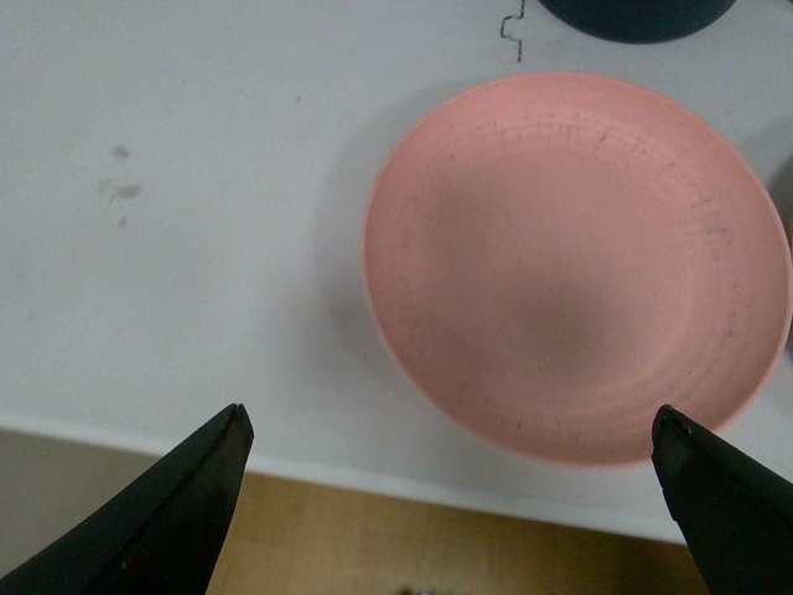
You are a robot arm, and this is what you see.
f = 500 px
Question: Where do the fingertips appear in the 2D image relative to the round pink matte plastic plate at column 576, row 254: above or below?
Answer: below

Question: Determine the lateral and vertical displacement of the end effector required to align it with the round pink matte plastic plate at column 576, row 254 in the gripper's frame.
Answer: right by 3.8 in / down by 1.9 in

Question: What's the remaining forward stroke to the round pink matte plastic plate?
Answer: about 7.3 in

